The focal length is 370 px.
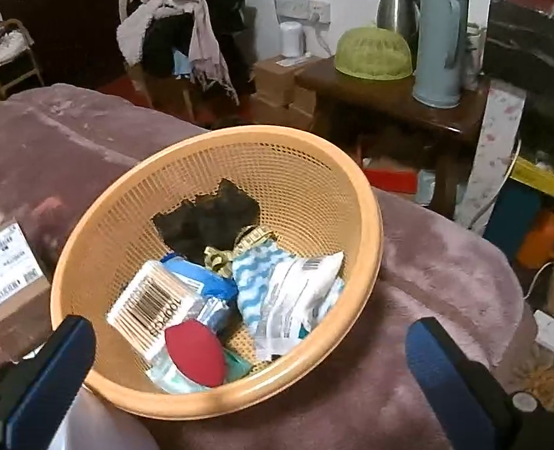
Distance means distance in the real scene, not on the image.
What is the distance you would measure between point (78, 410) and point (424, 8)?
0.922 metres

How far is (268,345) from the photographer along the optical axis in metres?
0.269

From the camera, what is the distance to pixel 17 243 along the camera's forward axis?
1.190 feet

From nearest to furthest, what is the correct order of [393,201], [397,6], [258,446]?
[258,446] → [393,201] → [397,6]

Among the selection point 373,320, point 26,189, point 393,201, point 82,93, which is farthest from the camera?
point 82,93

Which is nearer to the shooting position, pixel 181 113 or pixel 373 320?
pixel 373 320

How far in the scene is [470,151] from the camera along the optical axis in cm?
89.5

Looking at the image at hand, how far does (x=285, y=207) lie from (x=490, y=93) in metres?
0.579

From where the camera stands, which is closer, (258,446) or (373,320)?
(258,446)

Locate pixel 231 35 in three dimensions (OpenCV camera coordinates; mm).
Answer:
(-198, -886, 1582)

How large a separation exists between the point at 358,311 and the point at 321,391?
0.106 metres

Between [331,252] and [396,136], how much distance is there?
3.368 ft

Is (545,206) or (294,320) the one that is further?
(545,206)

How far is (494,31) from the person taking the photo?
55.6 cm

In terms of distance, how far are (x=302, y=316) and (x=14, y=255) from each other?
1.070 ft

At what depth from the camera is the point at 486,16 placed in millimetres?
947

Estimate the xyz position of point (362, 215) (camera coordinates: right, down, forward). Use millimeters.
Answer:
(59, -6, 252)

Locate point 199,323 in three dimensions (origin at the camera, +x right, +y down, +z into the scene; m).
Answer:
(-0.058, 0.075, 0.274)

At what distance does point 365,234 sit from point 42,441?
21.5 cm

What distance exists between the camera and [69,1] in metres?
1.795

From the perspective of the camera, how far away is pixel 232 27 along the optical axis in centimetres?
143.6

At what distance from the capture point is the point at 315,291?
28.0cm

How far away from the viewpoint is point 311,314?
0.272 m
